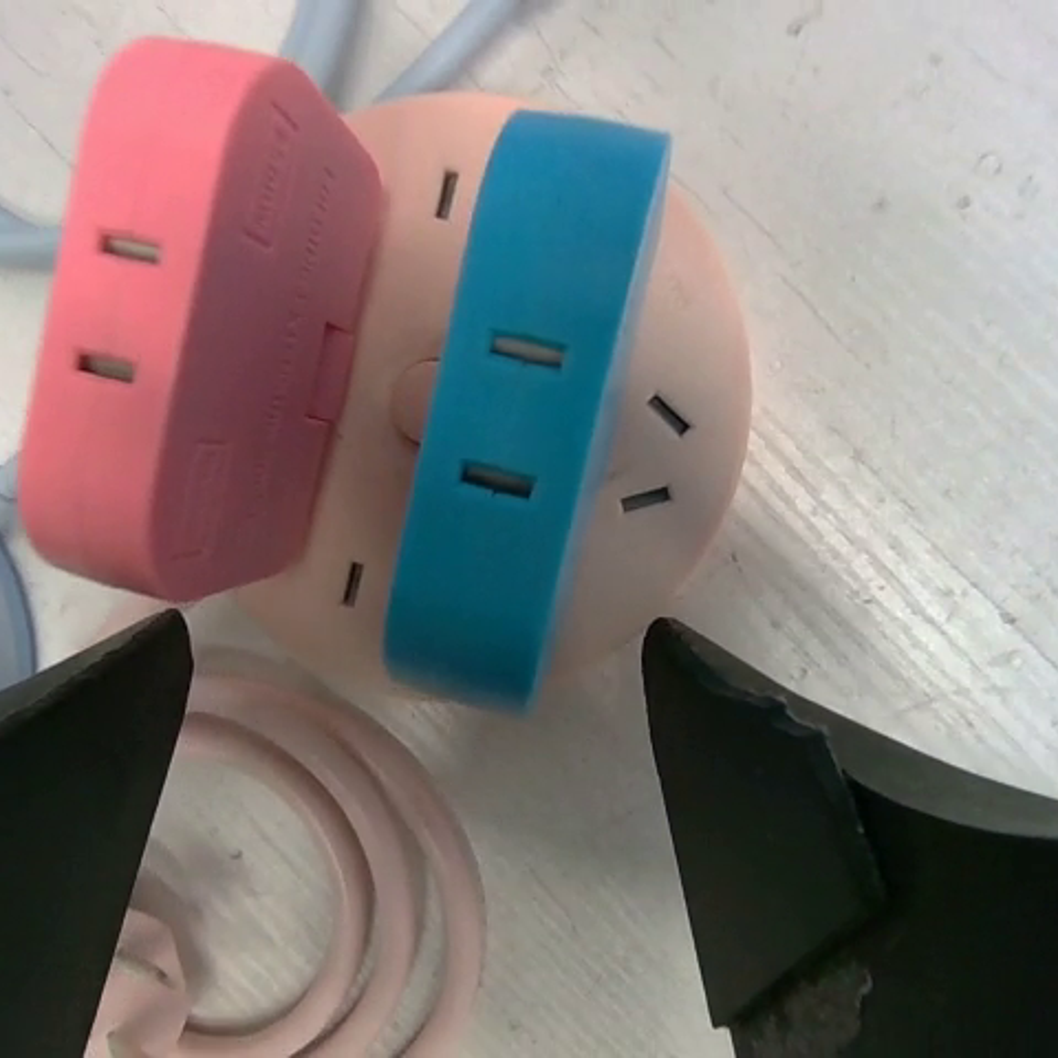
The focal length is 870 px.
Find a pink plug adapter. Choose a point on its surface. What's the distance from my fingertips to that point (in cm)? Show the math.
Where the fingertips would meet: at (413, 638), depth ≈ 14.9 cm
Pink plug adapter: at (221, 219), depth ≈ 8.9 cm
Forward = object depth - fingertip depth = 8.9 - 14.9 = -6.0 cm
Right of the fingertips ≈ -1.7 cm
Down from the fingertips ≈ -5.0 cm
Straight-line distance = sqrt(forward^2 + right^2 + down^2) = sqrt((-6.0)^2 + (-1.7)^2 + (-5.0)^2) = 8.0 cm
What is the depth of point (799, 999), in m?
0.09
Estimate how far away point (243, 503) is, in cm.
11.4
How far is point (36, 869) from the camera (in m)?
0.10
